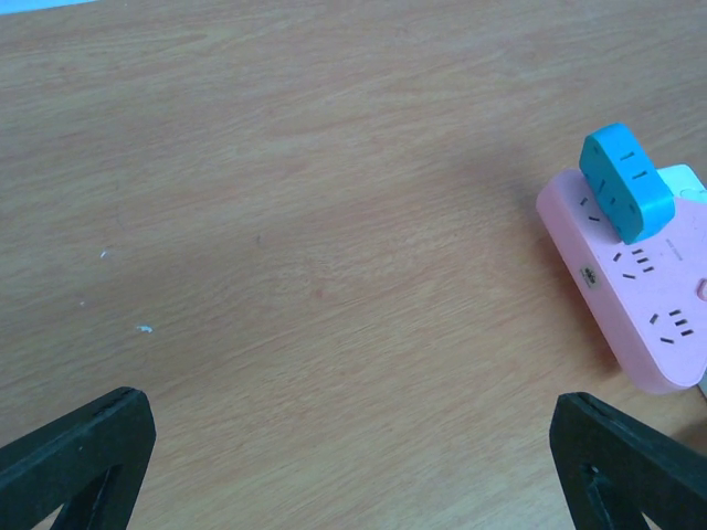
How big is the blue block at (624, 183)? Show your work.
Actual span ≈ 6.6 cm
Edges: (592, 134), (657, 232)
Apparent span = sqrt((657 - 592)^2 + (232 - 134)^2) = 118 px
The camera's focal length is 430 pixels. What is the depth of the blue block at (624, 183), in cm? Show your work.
Depth = focal length * actual span / apparent span = 430 * 6.6 / 118 = 24.1 cm
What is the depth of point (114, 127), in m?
0.324
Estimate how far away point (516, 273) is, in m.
0.316
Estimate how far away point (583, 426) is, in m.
0.082
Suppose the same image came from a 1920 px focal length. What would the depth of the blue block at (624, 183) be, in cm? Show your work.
Depth = focal length * actual span / apparent span = 1920 * 6.6 / 118 = 107.4 cm
